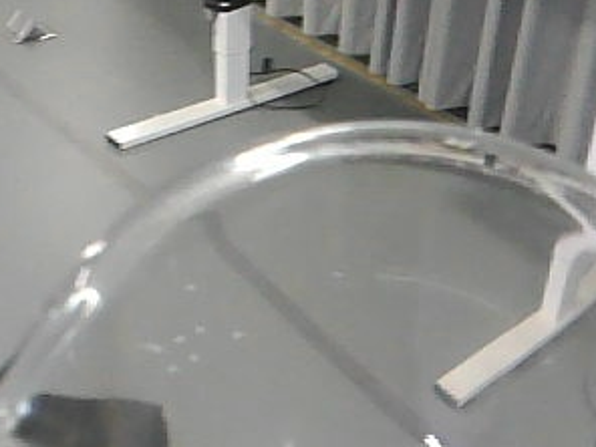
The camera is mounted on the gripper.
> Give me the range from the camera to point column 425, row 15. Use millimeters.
The camera is 2383 millimeters from point column 425, row 15.
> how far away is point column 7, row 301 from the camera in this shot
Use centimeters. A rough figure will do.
It's 181 centimeters away.
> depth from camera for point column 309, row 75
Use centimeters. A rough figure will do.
I'd estimate 256 centimeters.
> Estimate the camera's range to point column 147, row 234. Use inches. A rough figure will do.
5 inches from the camera.
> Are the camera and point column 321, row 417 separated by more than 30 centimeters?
No
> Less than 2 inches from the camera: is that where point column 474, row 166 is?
No
